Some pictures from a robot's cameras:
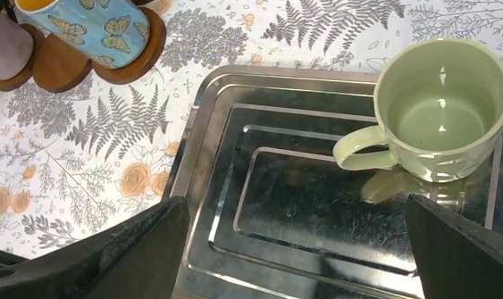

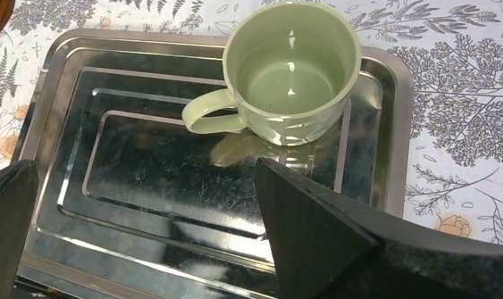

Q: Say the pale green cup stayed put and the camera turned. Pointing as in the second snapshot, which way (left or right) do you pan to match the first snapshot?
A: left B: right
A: A
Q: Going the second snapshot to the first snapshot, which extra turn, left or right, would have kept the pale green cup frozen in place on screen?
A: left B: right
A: B
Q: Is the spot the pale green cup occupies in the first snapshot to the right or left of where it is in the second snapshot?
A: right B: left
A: A
